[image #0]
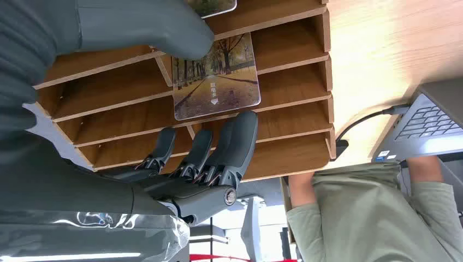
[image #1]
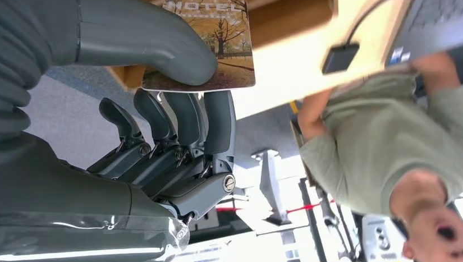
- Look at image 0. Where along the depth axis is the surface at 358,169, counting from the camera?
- Roughly 39.3 inches
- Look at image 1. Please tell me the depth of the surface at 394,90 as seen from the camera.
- Roughly 37.8 inches
